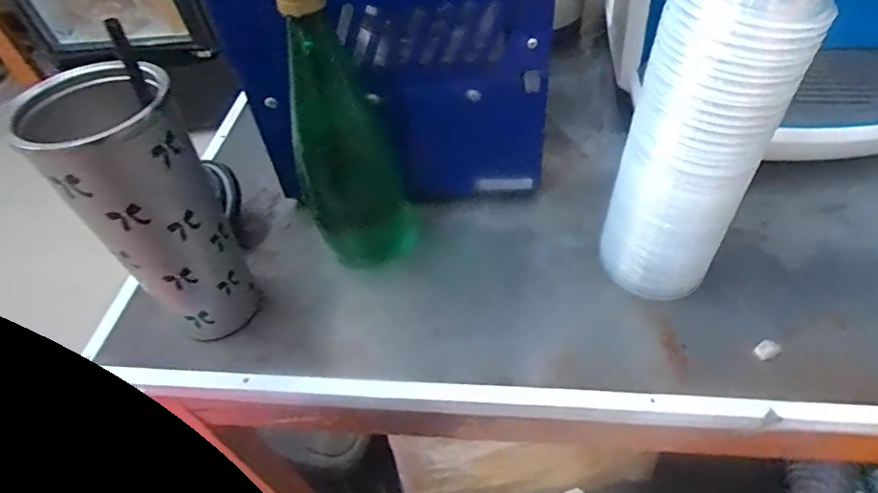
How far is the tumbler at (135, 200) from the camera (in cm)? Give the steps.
Edge pixels: (39, 81), (254, 317)
Physical size ≈ 23.2 cm
Size in pixels = sqrt((254 - 39)^2 + (317 - 81)^2) = 319 px
Focal length ≈ 550 px
Distance from the camera = focal length * physical size / size in pixels = 550 * 23.2 / 319 = 40.0 cm
